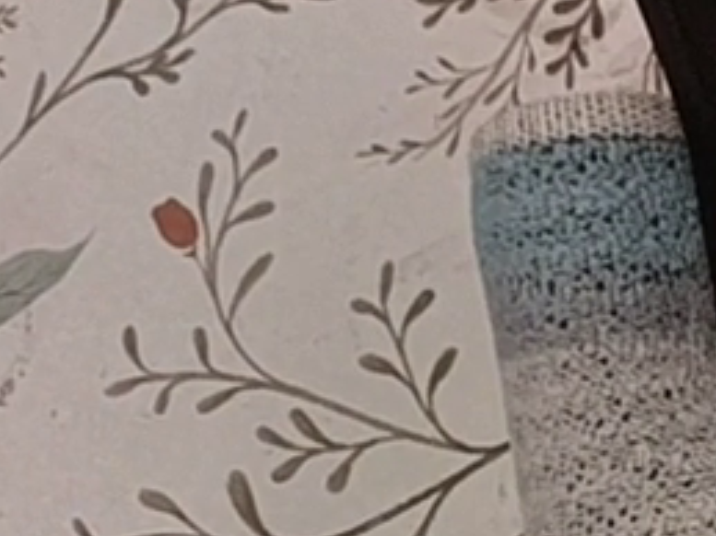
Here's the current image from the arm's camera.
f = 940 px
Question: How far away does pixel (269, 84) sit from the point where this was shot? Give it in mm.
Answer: I'd say 177 mm.

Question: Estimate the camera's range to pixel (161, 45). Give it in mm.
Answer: That's 181 mm.

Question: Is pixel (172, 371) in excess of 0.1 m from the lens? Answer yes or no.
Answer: Yes.

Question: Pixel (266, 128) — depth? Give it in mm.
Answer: About 173 mm.

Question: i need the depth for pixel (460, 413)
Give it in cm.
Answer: 15.4 cm.

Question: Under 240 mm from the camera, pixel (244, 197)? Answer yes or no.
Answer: Yes.

